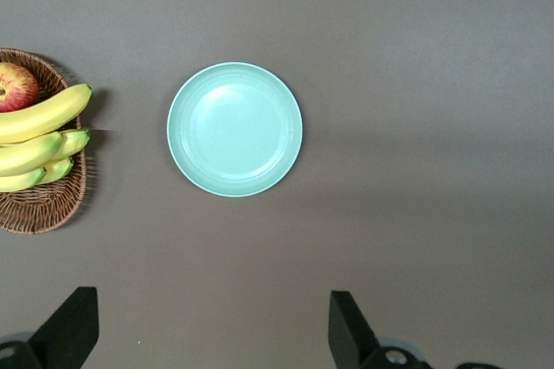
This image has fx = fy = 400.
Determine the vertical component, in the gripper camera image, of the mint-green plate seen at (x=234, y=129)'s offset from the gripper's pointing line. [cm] Measured in the wrist cam image, the mint-green plate's vertical distance from the end effector's aim line is 7.6 centimeters up.
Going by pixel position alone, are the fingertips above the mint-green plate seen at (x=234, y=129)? No.
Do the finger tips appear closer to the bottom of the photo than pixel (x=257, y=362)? No.
